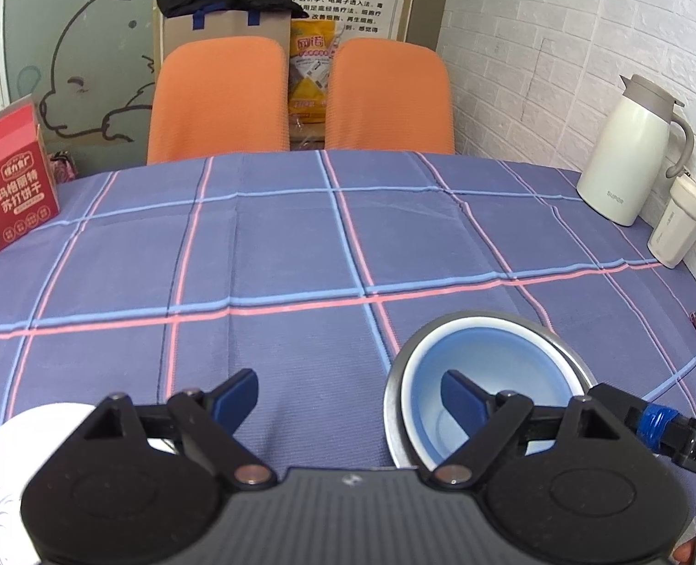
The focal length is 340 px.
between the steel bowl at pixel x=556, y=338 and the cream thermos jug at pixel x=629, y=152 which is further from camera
cream thermos jug

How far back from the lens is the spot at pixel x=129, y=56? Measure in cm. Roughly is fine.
89

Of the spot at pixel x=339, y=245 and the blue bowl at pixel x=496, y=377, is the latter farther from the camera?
no

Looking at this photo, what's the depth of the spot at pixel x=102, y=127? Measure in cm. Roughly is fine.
105

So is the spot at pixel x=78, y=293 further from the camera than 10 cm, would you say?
yes

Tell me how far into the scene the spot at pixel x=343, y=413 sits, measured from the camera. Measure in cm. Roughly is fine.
19

